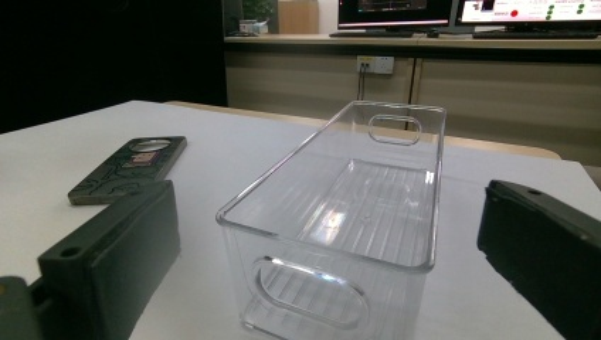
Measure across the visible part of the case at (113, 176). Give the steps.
Real span ≈ 15.5 cm
Edge pixels: (68, 199), (185, 140)
Apparent span = sqrt((185 - 68)^2 + (199 - 140)^2) = 131 px
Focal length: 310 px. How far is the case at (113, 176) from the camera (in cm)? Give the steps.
Distance = focal length * real span / apparent span = 310 * 15.5 / 131 = 36.7 cm
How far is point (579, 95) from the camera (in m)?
1.195
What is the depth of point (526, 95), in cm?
126.7
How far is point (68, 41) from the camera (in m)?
1.144
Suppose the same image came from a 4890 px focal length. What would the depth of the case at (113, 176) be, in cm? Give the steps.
Distance = focal length * real span / apparent span = 4890 * 15.5 / 131 = 578.6 cm
